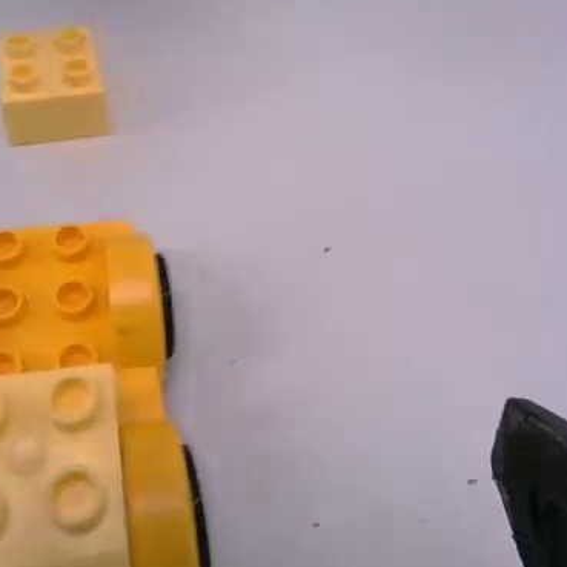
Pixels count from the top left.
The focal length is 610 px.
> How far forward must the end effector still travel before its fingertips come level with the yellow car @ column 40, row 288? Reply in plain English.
Around 0.051 m forward.
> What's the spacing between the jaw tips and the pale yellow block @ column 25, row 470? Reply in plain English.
The pale yellow block @ column 25, row 470 is 0.033 m away.
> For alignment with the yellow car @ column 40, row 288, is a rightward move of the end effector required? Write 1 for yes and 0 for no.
0
